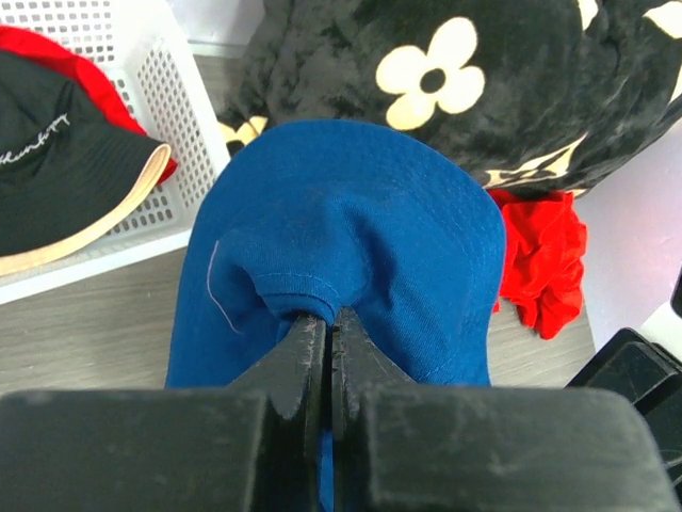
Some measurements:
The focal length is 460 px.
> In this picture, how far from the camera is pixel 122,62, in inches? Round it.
~20 inches
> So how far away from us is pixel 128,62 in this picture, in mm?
~503 millimetres
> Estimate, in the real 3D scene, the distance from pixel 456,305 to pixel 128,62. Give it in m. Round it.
~0.50 metres
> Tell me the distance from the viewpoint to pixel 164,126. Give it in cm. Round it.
~50 centimetres
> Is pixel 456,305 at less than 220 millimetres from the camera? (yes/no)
Yes
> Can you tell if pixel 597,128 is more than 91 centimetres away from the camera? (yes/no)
No
